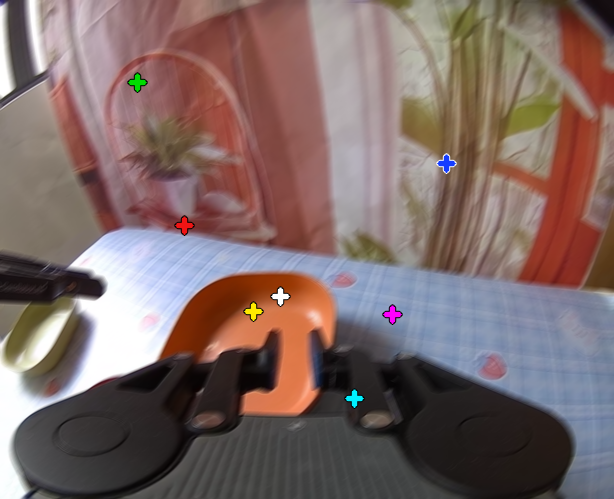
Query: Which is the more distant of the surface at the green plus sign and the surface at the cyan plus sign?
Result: surface at the green plus sign
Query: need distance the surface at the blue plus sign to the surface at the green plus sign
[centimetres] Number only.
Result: 52.0
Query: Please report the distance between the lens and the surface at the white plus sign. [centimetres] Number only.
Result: 27.8
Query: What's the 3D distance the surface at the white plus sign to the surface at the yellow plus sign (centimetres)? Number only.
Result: 3.1
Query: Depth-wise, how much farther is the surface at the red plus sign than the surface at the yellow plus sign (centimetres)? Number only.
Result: 28.8
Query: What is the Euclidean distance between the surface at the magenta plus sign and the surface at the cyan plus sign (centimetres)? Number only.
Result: 21.7
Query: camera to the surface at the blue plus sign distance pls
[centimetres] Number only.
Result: 28.2
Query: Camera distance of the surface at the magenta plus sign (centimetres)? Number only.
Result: 26.6
